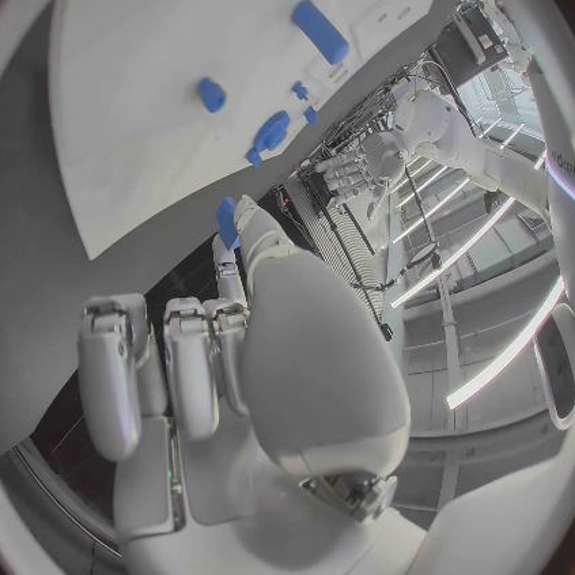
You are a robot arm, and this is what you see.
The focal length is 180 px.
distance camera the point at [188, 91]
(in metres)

about 0.069m

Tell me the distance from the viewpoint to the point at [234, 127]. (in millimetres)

about 159mm

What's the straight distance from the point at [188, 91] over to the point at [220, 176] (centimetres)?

about 17.6cm

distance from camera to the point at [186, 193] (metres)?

about 0.198m

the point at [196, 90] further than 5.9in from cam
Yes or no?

no

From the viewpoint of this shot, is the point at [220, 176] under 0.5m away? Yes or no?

yes

